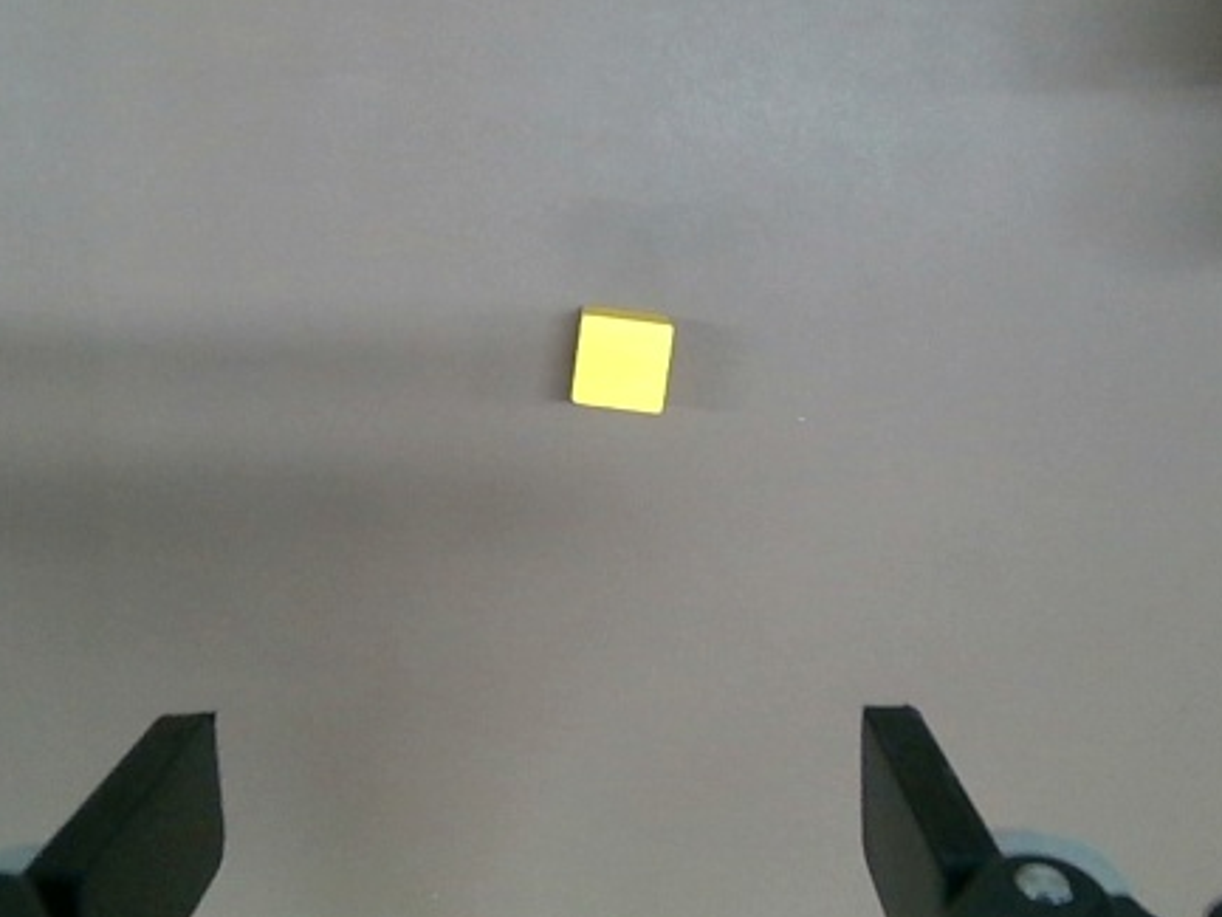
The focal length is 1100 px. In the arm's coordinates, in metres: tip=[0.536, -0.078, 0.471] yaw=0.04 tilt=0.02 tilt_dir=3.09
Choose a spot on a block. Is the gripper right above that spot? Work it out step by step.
Block: pixel (625, 362)
Going straight down, the gripper lands at: (604, 351)
Error right in the picture ≈ 0.011 m
Error up in the picture ≈ -0.005 m
Picture right, in the arm's axes = (cos(yaw), sin(yaw)) = (cos(0.04), sin(0.04)) = (0.999, 0.040)
Picture up, in the arm's axes = (-sin(yaw), cos(yaw)) = (-0.040, 0.999)
Move = error right * picture right + error up * picture up = 0.011 * (0.999, 0.040) + (-0.005) * (-0.040, 0.999) = (0.011, -0.005) m
New position = tip + move = (0.536, -0.078) + (0.011, -0.005) = (0.547, -0.083) m
Length of the move = sqrt(0.011^2 + (-0.005)^2) = 0.012 m
Lined up (within 0.02 m)? 0.012 < 0.02, so yes
